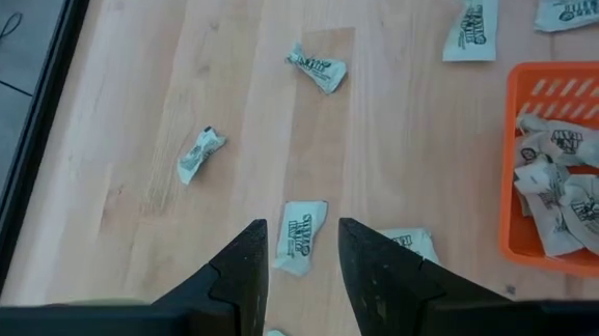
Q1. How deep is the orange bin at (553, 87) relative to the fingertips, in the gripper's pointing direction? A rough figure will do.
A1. 11cm

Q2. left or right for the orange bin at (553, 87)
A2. right

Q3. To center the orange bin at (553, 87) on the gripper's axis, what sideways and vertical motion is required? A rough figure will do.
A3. 16cm right, 3cm up

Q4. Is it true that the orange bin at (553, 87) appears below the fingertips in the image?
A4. no

